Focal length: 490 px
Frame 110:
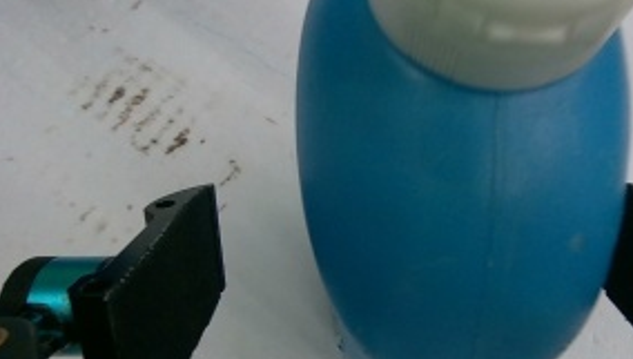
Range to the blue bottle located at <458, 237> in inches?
3.7 in
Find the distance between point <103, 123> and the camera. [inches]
10.2 in
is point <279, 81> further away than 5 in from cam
yes
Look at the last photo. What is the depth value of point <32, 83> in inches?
10.7 in
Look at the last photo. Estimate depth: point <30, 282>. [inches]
3.1 in
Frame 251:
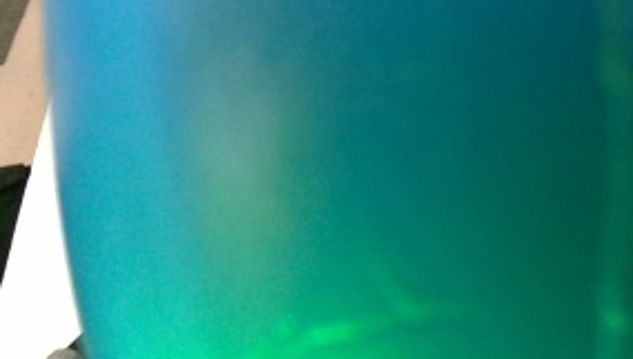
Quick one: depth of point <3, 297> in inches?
9.9 in
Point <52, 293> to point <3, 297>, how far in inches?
1.0 in
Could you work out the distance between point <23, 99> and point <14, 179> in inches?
34.0 in
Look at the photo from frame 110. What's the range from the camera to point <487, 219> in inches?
3.1 in
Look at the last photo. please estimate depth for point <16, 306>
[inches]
9.8 in
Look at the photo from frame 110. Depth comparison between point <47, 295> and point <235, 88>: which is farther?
point <235, 88>
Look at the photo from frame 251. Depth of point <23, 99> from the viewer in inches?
45.9 in
